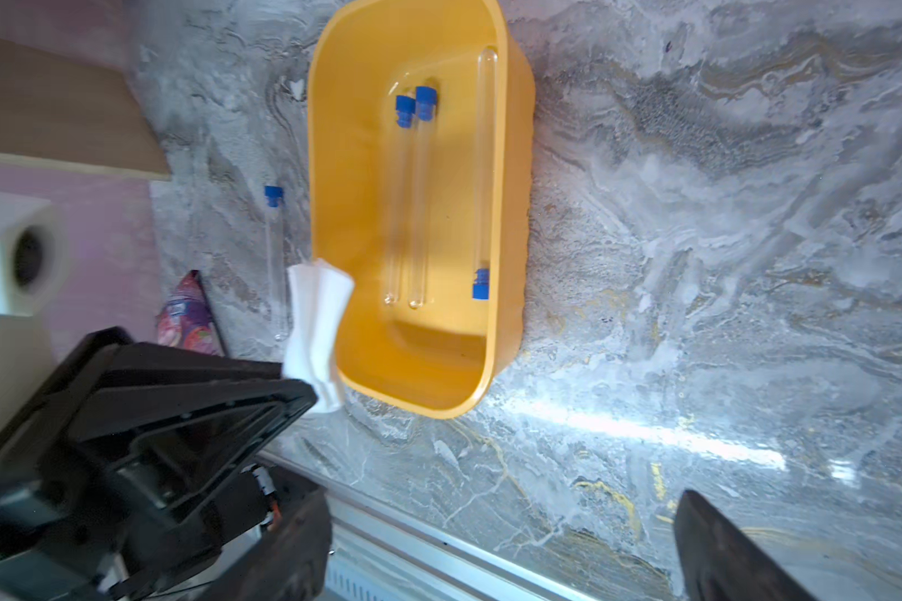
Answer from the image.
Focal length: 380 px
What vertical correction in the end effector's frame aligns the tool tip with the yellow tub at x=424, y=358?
93 millimetres down.
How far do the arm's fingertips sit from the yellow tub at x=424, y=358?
227 millimetres.
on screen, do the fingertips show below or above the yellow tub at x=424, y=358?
Below.
